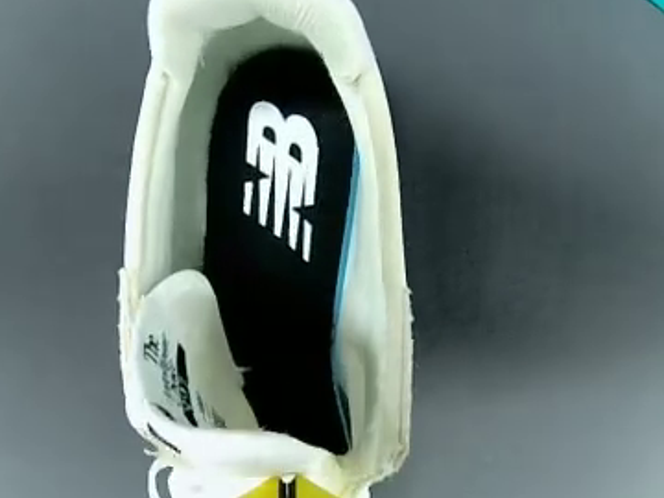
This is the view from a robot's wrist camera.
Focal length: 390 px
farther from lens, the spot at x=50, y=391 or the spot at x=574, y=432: the spot at x=574, y=432
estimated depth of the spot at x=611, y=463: 0.233 m
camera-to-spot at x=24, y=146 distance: 0.164 m
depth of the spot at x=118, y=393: 0.188 m
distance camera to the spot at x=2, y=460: 0.188 m
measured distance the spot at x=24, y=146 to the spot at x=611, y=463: 0.484 m
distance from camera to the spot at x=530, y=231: 0.195 m
